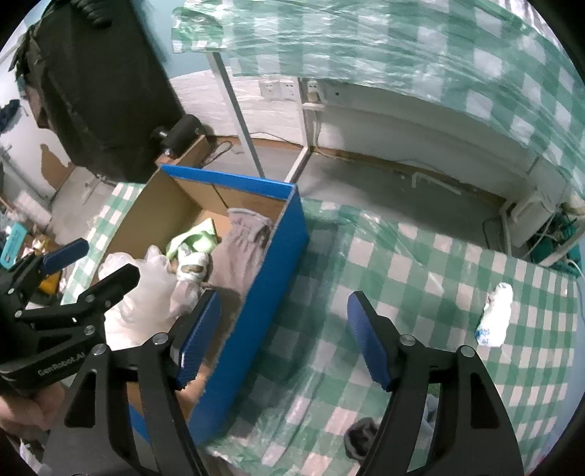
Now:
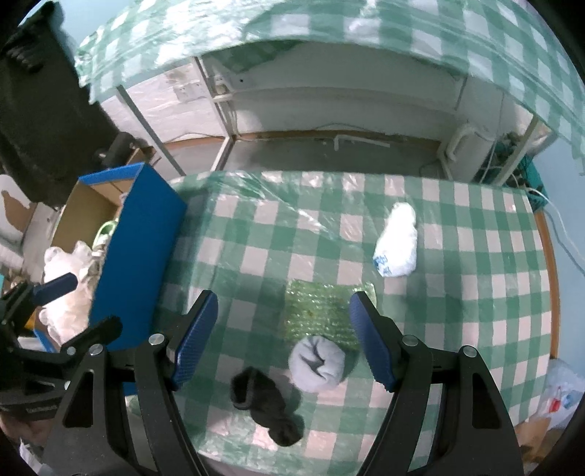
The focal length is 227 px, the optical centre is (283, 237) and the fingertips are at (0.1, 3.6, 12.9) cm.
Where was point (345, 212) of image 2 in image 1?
[462, 282]
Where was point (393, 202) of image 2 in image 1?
[497, 280]
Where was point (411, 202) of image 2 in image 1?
[510, 282]
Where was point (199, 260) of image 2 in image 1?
[331, 312]
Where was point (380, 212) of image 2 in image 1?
[485, 287]
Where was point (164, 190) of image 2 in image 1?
[301, 220]
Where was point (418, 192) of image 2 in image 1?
[513, 272]
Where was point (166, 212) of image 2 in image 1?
[296, 245]
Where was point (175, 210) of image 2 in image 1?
[301, 243]
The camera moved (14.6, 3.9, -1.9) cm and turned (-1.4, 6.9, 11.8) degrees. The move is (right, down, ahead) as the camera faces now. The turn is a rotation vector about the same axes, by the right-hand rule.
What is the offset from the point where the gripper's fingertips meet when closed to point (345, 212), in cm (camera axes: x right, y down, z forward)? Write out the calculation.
In image 1: (462, 282)
Lens distortion: too large to triangulate
Depth by eye ≈ 28.7 cm
Right of the camera ≈ 8.2 cm
Down from the camera ≈ -3.2 cm
From the fingertips = (right, down, depth) − fingertips = (8.2, -3.2, 28.7) − (0.1, 3.6, 12.9) = (8.1, -6.8, 15.8) cm
Between the fingers? no
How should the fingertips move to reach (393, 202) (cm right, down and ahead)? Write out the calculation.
In image 1: (497, 280)
Lens distortion: too large to triangulate
Depth by eye ≈ 27.7 cm
Right of the camera ≈ 14.8 cm
Down from the camera ≈ -4.6 cm
From the fingertips = (right, down, depth) − fingertips = (14.8, -4.6, 27.7) − (0.1, 3.6, 12.9) = (14.7, -8.2, 14.8) cm
Between the fingers? no
